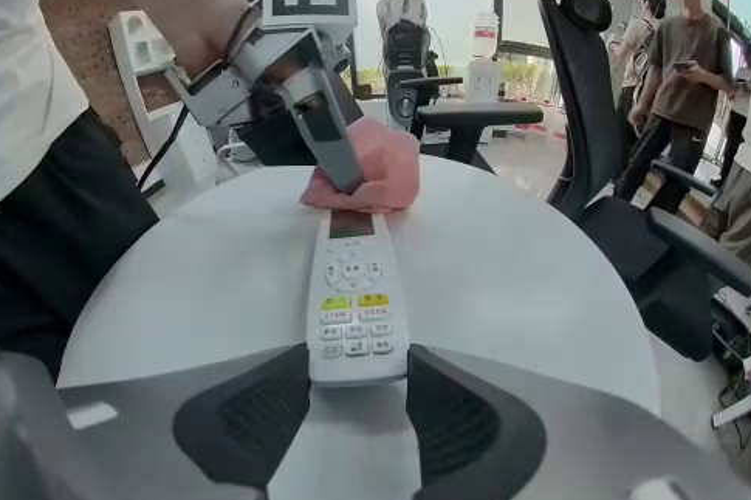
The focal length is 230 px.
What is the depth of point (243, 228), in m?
0.226
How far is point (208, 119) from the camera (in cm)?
15.6
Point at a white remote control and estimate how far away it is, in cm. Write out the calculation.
Location: (356, 293)
Edge pixels: (308, 300), (401, 300)
Apparent size = 401 - 308 = 93 px
True size ≈ 5.1 cm
Depth = focal length × true size / apparent size = 230 × 5.1 / 93 = 12.6 cm
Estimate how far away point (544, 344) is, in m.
0.108
